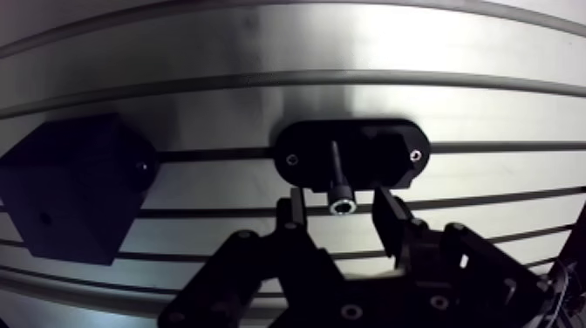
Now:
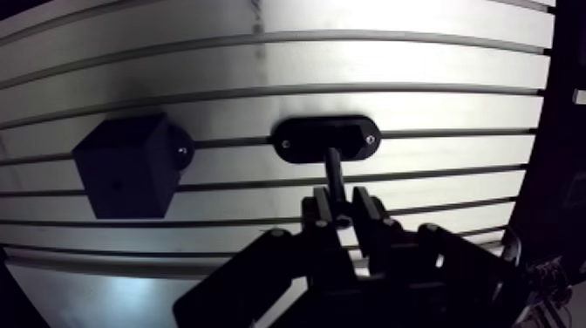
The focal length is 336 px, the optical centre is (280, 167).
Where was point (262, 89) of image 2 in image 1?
[255, 77]
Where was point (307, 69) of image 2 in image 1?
[320, 47]
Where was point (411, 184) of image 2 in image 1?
[458, 213]
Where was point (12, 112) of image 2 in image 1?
out of view
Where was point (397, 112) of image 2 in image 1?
[451, 116]
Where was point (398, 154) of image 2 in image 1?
[448, 175]
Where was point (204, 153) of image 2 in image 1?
[173, 169]
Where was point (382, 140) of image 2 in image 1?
[431, 156]
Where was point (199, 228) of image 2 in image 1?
[175, 262]
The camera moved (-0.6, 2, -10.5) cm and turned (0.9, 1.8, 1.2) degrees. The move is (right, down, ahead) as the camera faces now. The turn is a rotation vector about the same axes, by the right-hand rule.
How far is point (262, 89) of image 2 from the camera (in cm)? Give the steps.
In image 1: (255, 77)
Lens distortion: small
Without the rotation = (255, 77) rotated by (-0.9, -1.8, -1.2) degrees = (243, 83)
Parallax in x = 243 - 262 = -19 px
Pixels from centre = 243 - 280 = -37 px
Depth = (focal length × move right - pixels from centre × move ahead) / parallax = (336 × (-0.6) - (-37) × (-10.5)) / (-19) = (-201.6 - 388.5) / (-19) = -590.1 / (-19) = 31.1 cm
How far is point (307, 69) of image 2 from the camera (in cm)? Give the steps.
In image 1: (320, 47)
Lens distortion: too large to triangulate
Estimated depth ≈ 29.3 cm
